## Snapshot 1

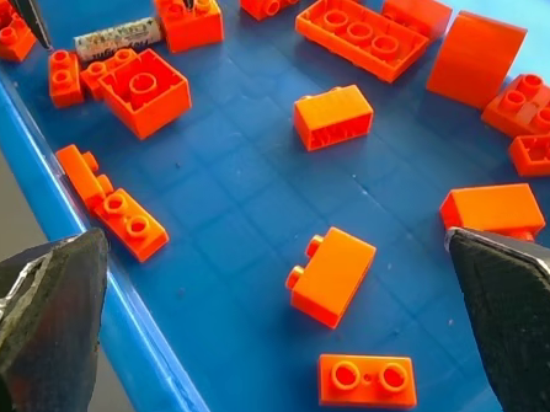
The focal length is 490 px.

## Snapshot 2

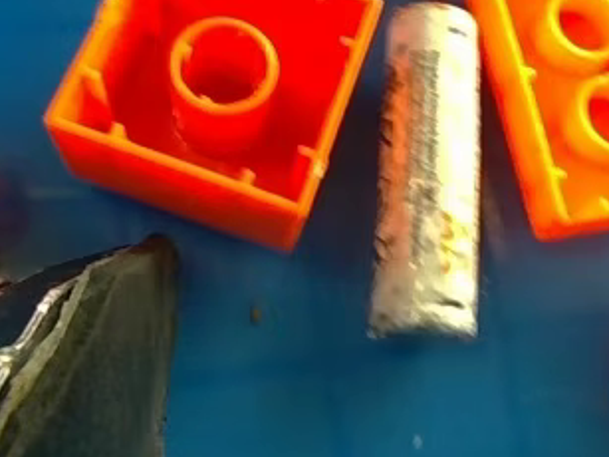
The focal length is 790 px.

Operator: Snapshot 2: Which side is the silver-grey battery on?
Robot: right
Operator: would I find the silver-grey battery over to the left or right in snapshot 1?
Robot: left
